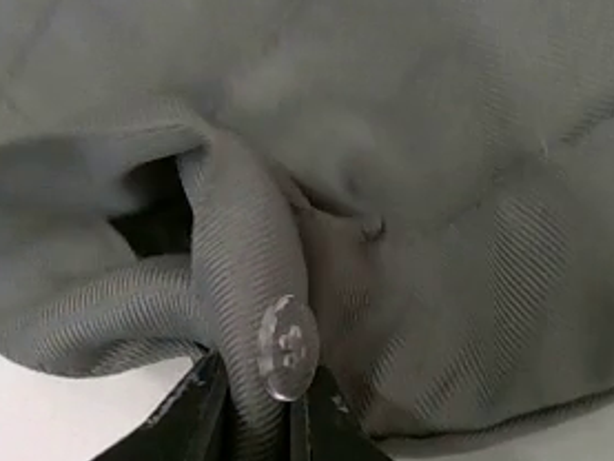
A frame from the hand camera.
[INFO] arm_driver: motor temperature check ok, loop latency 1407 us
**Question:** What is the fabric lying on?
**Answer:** A white surface

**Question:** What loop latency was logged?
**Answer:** 1407 us

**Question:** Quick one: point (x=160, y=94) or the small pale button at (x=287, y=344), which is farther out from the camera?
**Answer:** Point (x=160, y=94).

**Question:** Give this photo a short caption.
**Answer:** Gripper at crumpled grey fabric

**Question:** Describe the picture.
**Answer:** A close-up shows crumpled grey ribbed fabric on a white surface, with a shiny oval button-like piece near dark gripper fingers at the bottom edge.

